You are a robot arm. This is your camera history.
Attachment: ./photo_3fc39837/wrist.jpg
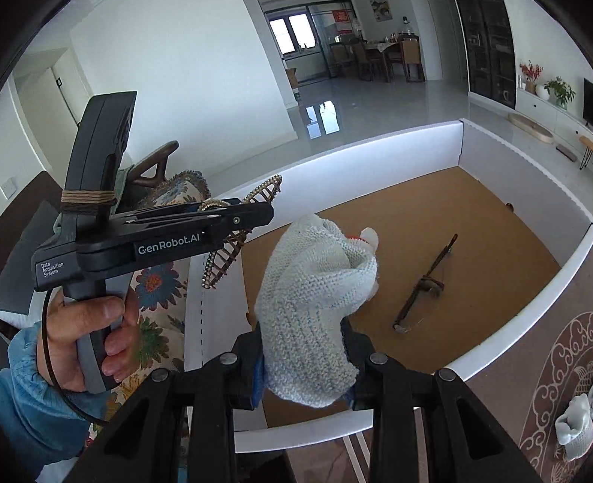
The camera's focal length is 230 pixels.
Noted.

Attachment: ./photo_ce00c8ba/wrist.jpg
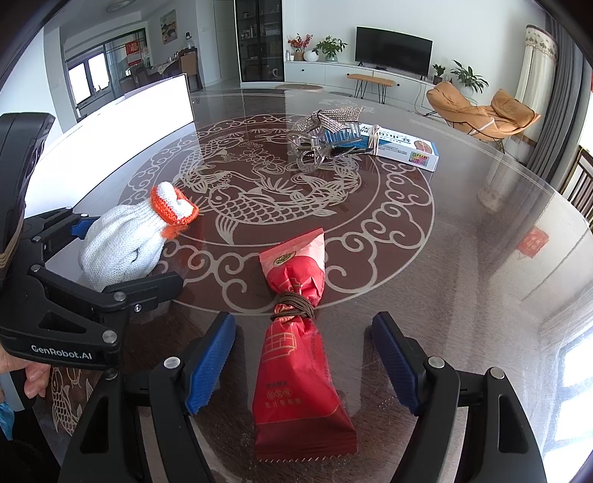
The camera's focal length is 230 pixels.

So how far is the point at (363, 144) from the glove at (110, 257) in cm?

about 26.7 centimeters

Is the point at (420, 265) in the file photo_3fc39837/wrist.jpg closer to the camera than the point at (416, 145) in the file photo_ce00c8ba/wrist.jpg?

no

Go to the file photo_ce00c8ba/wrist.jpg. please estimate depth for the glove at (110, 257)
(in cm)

about 10.5 centimeters

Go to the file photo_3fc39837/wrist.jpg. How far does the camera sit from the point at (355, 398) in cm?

about 5.9 centimeters

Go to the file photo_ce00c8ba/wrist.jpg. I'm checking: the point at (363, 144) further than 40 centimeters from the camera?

no

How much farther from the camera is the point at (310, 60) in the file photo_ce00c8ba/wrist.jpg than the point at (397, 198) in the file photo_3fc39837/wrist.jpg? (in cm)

209.0 centimeters

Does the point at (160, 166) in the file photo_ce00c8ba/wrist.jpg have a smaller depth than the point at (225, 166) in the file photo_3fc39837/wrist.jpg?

yes

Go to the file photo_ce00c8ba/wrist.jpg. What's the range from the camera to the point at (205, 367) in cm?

about 7.3 centimeters

